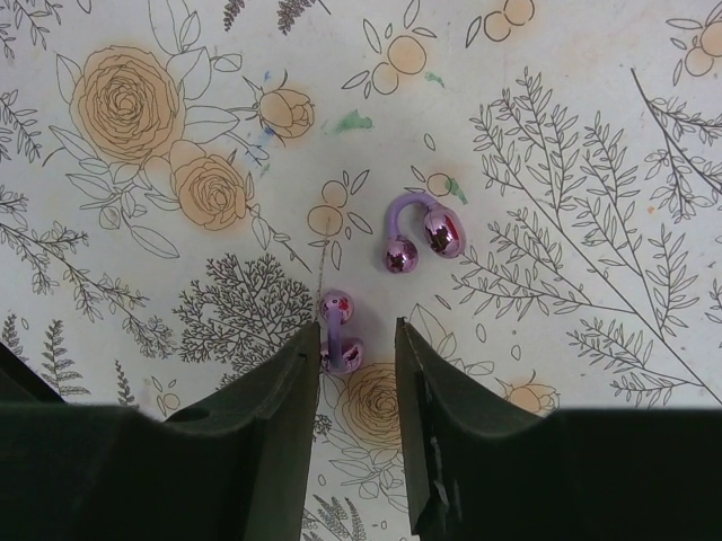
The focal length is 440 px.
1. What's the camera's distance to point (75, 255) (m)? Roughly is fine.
0.17
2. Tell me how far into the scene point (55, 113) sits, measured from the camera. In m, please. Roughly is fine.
0.16
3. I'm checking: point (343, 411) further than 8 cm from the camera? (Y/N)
Y
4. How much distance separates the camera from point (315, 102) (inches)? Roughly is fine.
6
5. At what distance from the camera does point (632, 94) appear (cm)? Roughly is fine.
14
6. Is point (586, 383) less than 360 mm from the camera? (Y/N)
Y
